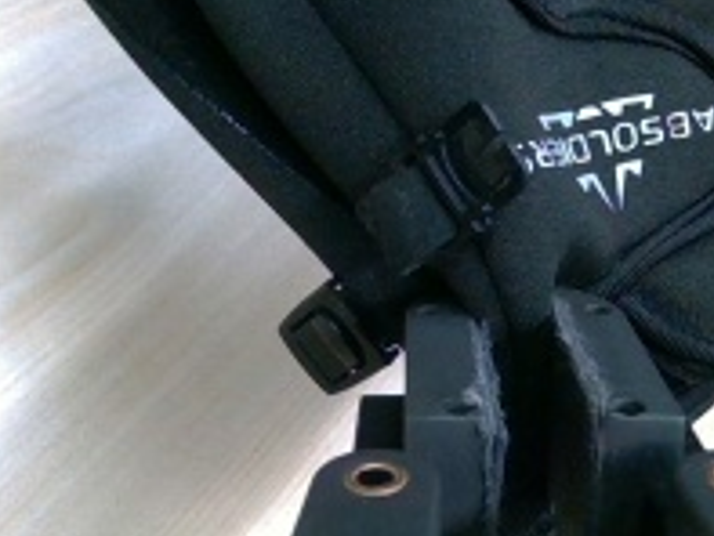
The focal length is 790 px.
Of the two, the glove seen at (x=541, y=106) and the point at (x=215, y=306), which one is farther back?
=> the point at (x=215, y=306)
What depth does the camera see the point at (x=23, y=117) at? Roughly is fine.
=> 220 mm
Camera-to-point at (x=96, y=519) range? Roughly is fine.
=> 180 mm
